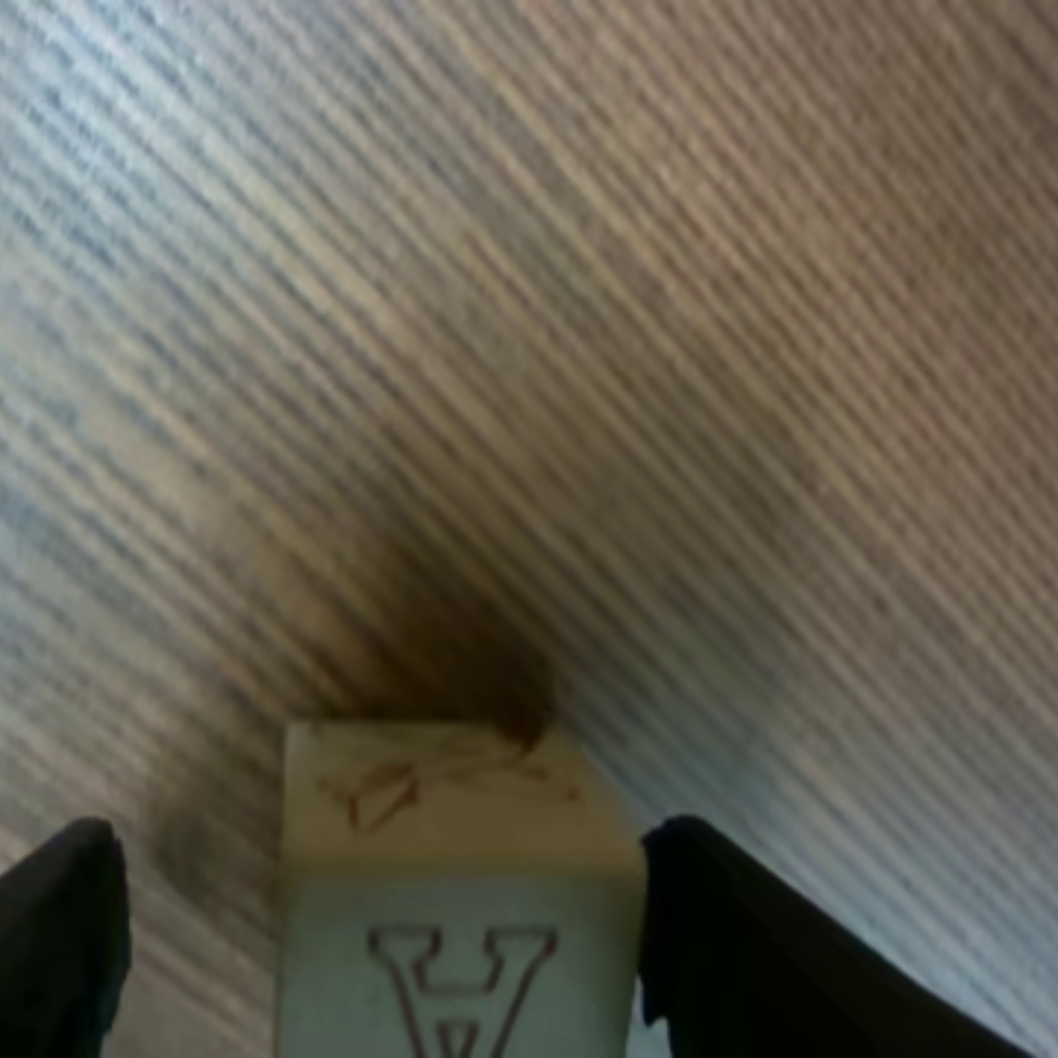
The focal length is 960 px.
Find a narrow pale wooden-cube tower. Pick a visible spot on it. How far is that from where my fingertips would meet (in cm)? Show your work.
Where the fingertips would meet: at (386, 869), depth ≈ 9.5 cm
Narrow pale wooden-cube tower: at (462, 850), depth ≈ 8.0 cm
Forward = object depth - fingertip depth = 8.0 - 9.5 = -1.5 cm
Right of the fingertips ≈ 0.7 cm
Down from the fingertips ≈ -0.7 cm
Total distance = sqrt(forward^2 + right^2 + down^2) = sqrt((-1.5)^2 + 0.7^2 + (-0.7)^2) = 1.8 cm
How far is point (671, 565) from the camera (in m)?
0.106
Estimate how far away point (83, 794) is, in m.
0.105
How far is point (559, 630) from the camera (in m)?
0.106
